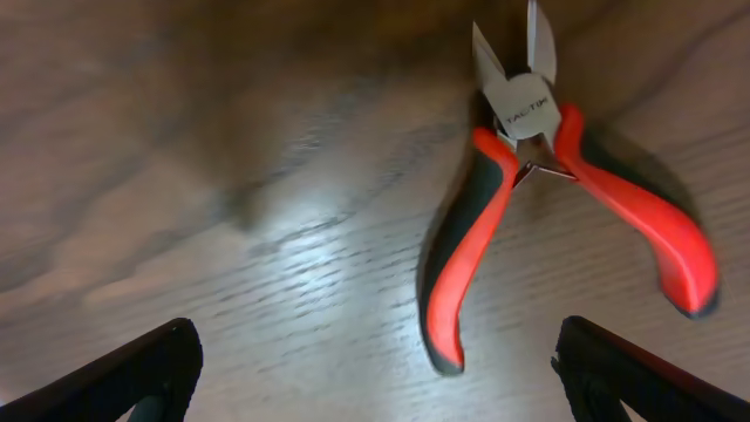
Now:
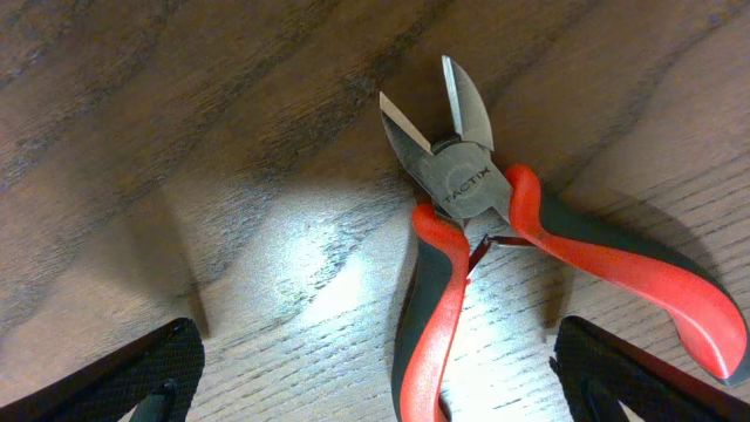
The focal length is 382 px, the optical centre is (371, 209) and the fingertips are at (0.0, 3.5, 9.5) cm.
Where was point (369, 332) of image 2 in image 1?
[408, 242]
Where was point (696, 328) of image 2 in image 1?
[681, 267]
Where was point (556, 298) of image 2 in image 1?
[569, 233]
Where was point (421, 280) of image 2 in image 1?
[470, 191]
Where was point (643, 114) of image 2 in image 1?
[670, 81]
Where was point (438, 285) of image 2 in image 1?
[486, 195]
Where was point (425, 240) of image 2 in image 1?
[484, 152]
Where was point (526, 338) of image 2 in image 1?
[538, 266]
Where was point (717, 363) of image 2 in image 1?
[688, 298]
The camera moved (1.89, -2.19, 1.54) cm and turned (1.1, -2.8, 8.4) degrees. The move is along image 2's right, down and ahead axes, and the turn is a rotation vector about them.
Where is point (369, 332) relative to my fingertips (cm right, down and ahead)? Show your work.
Same point in image 1: (408, 242)
Lens distortion: small
Corrected for the turn = (408, 242) rotated by (-1.1, 2.8, -8.4) degrees = (432, 242)
Parallax in y = 242 - 332 = -90 px
Pixels from centre = 242 - 209 = 33 px
Depth = (focal length * move down - pixels from centre * move ahead) / parallax = (382 * (-2.19) - 33 * 1.54) / (-90) = (-836.58 - 50.82) / (-90) = -887.4 / (-90) = 9.9 cm
Right of the camera = (x - centre x) * depth / focal length = (369 - 371) * 9.9 / 382 = -0.1 cm
Down from the camera = (y - centre y) * depth / focal length = (332 - 209) * 9.9 / 382 = 3.2 cm
From the fingertips = (right, down, depth) - fingertips = (-0.1, 3.2, 9.9) - (0.0, 3.5, 9.5) = (-0.1, -0.3, 0.4) cm
Between the fingers? yes
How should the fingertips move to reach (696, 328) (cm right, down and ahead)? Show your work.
Same point in image 1: (681, 267)
Lens distortion: small
Corrected for the turn = (681, 267) rotated by (-1.1, 2.8, -8.4) degrees = (720, 228)
Parallax in y = 228 - 328 = -100 px
Pixels from centre = 228 - 209 = 19 px
Depth = (focal length * move down - pixels from centre * move ahead) / parallax = (382 * (-2.19) - 19 * 1.54) / (-100) = (-836.58 - 29.26) / (-100) = -865.84 / (-100) = 8.7 cm
Right of the camera = (x - centre x) * depth / focal length = (696 - 371) * 8.7 / 382 = 7.4 cm
Down from the camera = (y - centre y) * depth / focal length = (328 - 209) * 8.7 / 382 = 2.7 cm
From the fingertips = (right, down, depth) - fingertips = (7.4, 2.7, 8.7) - (0.0, 3.5, 9.5) = (7.4, -0.8, -0.8) cm
Between the fingers? no
